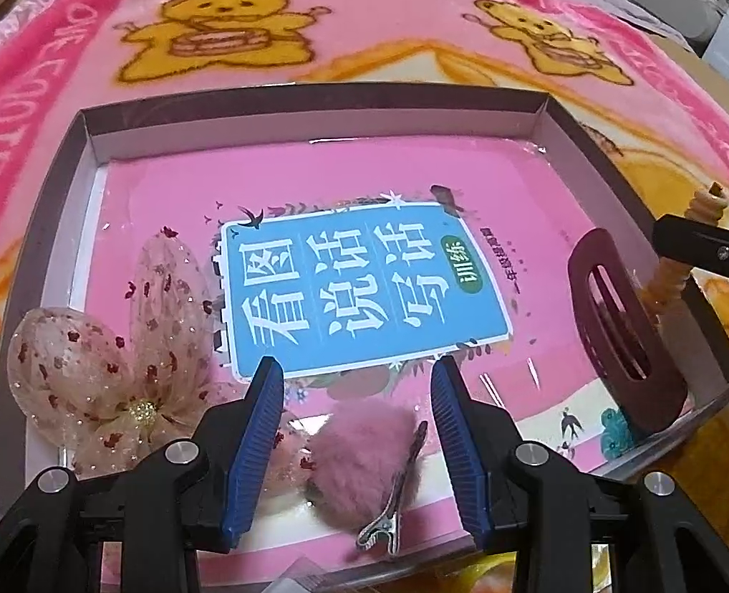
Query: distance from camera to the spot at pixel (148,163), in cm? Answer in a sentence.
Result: The estimated depth of the spot at pixel (148,163) from the camera is 22.3 centimeters.
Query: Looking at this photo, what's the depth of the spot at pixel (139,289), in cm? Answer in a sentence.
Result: The spot at pixel (139,289) is at a depth of 14.0 centimeters.
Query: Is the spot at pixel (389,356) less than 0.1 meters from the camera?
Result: No.
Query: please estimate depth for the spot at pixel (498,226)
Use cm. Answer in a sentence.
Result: In camera coordinates, the spot at pixel (498,226) has a depth of 23.1 centimeters.
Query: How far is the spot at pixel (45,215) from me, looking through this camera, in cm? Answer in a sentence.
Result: Relative to the camera, the spot at pixel (45,215) sits at a depth of 15.7 centimeters.
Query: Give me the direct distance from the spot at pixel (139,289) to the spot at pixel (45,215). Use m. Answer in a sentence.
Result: The 3D distance between the spot at pixel (139,289) and the spot at pixel (45,215) comes to 0.073 meters.
